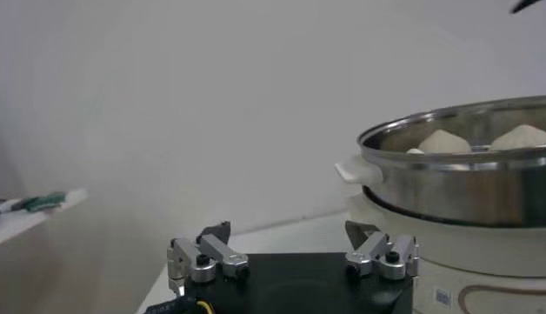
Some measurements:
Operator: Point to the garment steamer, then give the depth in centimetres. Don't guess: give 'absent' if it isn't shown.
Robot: absent
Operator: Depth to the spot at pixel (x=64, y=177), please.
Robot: Roughly 68.1 centimetres.
